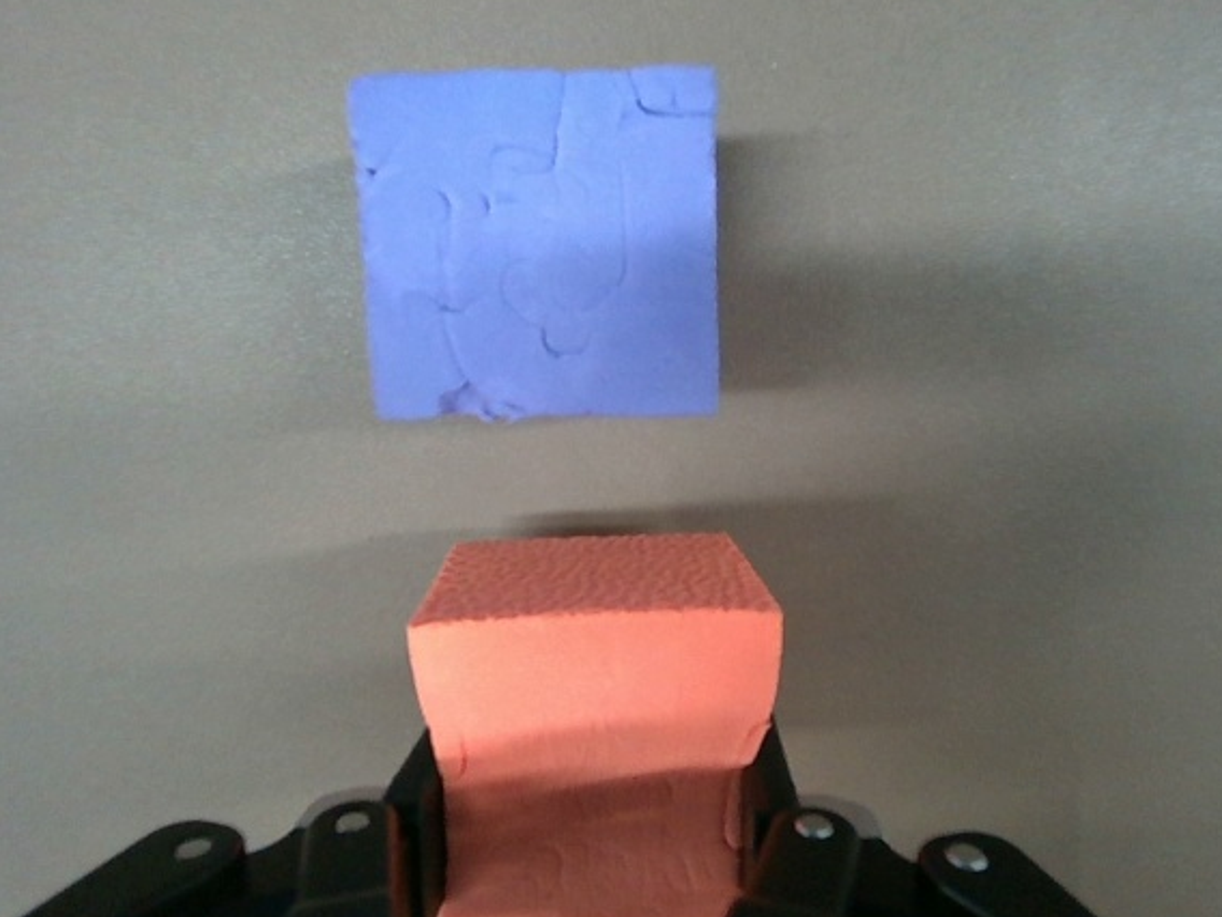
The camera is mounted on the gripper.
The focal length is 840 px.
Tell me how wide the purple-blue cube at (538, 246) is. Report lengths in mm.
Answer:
Just about 61 mm.
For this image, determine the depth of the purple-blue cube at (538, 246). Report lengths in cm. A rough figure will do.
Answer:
About 14 cm.
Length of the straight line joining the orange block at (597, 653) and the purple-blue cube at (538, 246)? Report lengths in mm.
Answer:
My estimate is 69 mm.
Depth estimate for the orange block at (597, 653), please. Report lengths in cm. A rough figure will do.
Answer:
13 cm, roughly.
